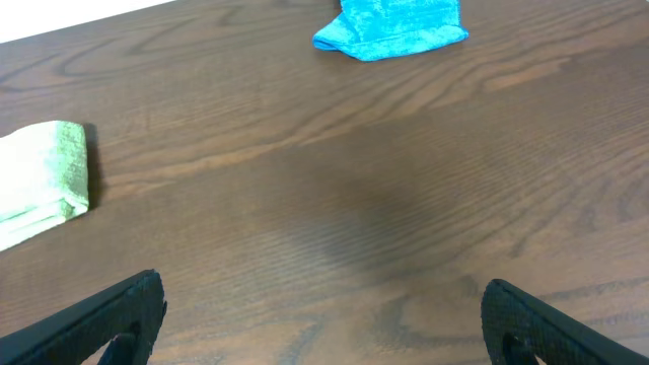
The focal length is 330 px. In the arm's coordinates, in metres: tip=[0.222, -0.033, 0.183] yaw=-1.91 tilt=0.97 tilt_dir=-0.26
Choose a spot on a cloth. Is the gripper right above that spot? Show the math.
Cloth: at (381, 28)
Going straight down, the gripper lands at: (349, 350)
Error right in the picture ≈ 0.054 m
Error up in the picture ≈ 0.365 m
Picture right, in the arm's axes = (cos(yaw), sin(yaw)) = (cos(-1.91), sin(-1.91)) = (-0.333, -0.943)
Picture up, in the arm's axes = (-sin(yaw), cos(yaw)) = (0.943, -0.333)
Move = error right · picture right + error up · picture up = 0.054 · (-0.333, -0.943) + 0.365 · (0.943, -0.333) = (0.326, -0.172) m
Goal = tip + move = (0.222, -0.033) + (0.326, -0.172) = (0.548, -0.205) m
Length of the move = √(0.326² + (-0.172)²) = 0.369 m
Lined up (within 0.02 m)? 0.369 ≥ 0.02, so no
